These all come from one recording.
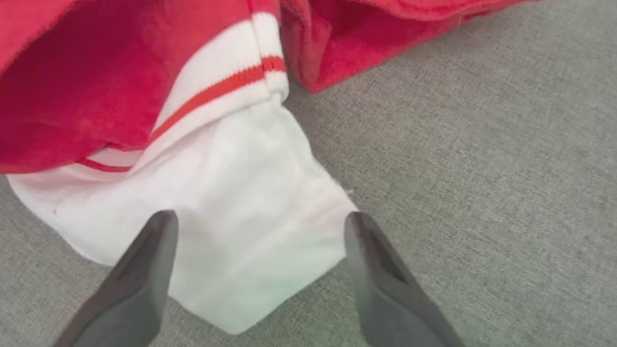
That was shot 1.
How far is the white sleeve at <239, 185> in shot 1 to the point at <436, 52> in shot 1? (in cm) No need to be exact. 13 cm.
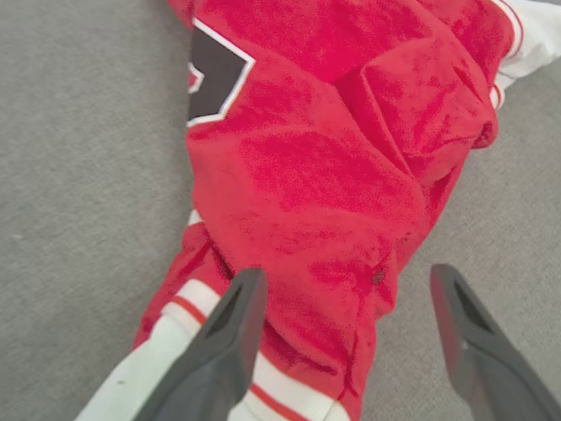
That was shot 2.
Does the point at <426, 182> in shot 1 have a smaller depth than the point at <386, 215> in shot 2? Yes.
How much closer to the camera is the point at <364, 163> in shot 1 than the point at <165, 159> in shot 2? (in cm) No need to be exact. 8 cm.
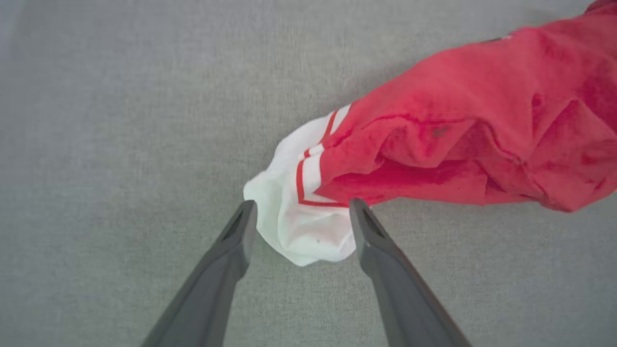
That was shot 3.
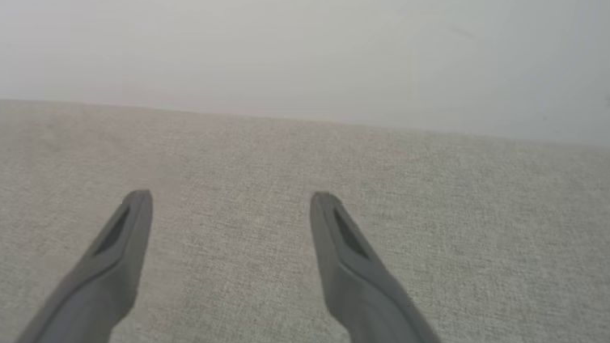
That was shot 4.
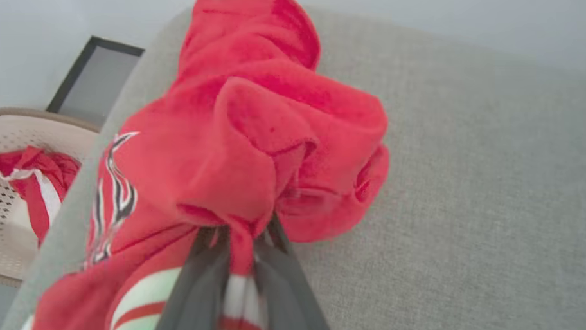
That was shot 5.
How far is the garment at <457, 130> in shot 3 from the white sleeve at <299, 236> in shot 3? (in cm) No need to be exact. 10 cm.
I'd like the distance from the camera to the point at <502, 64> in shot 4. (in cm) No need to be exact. 43 cm.
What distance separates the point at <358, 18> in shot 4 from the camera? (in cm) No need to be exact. 42 cm.
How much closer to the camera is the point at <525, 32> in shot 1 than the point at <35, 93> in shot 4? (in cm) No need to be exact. 36 cm.
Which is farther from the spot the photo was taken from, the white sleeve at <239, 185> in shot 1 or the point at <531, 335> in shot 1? The point at <531, 335> in shot 1.
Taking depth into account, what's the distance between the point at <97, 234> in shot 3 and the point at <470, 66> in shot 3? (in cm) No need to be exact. 27 cm.
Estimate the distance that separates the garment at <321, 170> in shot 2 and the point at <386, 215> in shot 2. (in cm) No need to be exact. 4 cm.
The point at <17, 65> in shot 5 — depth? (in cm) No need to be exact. 45 cm.
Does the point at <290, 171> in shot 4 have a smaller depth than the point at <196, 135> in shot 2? No.
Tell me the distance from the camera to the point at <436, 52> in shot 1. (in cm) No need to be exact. 20 cm.
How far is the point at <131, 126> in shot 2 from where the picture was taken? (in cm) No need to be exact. 25 cm.
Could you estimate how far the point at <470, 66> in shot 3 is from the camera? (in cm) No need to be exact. 14 cm.
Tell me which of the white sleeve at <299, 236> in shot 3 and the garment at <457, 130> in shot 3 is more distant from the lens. The white sleeve.
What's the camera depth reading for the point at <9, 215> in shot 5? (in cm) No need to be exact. 45 cm.
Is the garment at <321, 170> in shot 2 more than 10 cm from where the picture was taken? Yes.
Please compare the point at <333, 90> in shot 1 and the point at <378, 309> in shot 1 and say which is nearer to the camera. The point at <378, 309> in shot 1.
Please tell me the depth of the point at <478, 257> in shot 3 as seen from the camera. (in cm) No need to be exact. 19 cm.
